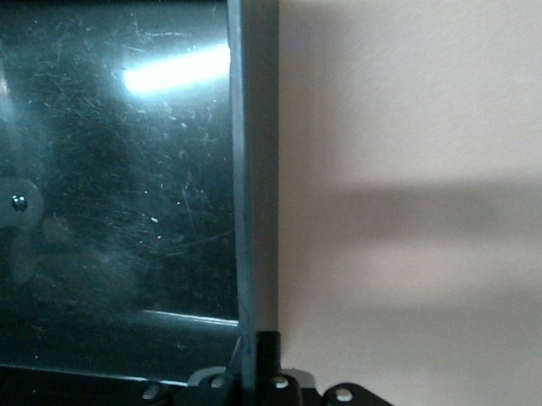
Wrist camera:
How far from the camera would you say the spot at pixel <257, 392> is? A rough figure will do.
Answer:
113 mm
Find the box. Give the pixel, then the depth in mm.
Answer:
<249, 127>, 101 mm
